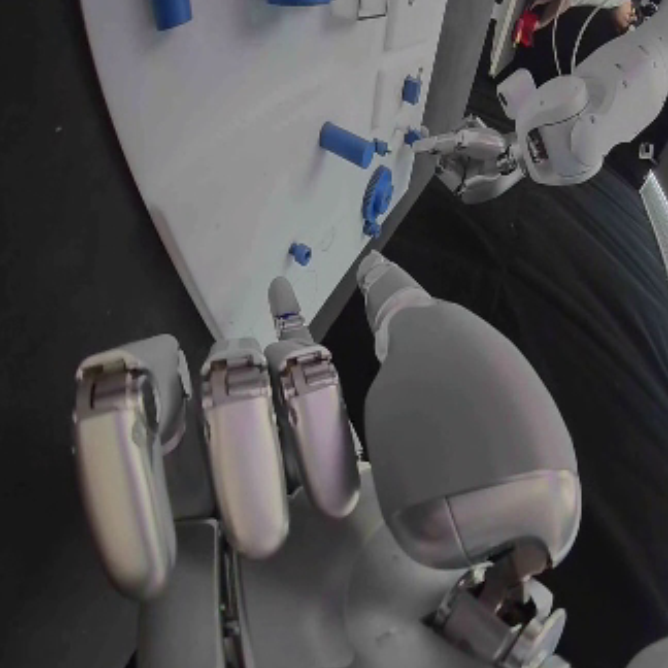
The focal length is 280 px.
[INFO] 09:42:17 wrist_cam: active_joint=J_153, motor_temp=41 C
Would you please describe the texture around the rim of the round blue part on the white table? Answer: The rim is lined with small, ridge-like teeth.
Which has the lower depth value, the spot at pixel (246,293) or the spot at pixel (209,236)? Answer: spot at pixel (209,236)
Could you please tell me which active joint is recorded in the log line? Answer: The active joint is J_153.
Who's closer to the camera, the spot at pixel (143,223) or the small blue peg at (297,254)? Answer: spot at pixel (143,223)
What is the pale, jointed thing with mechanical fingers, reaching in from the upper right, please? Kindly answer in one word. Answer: Robot
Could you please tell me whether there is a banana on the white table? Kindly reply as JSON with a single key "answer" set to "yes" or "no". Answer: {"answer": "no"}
Which sits closer to the camera, the spot at pixel (264,7) or the spot at pixel (170,48), in this frame? Answer: spot at pixel (170,48)
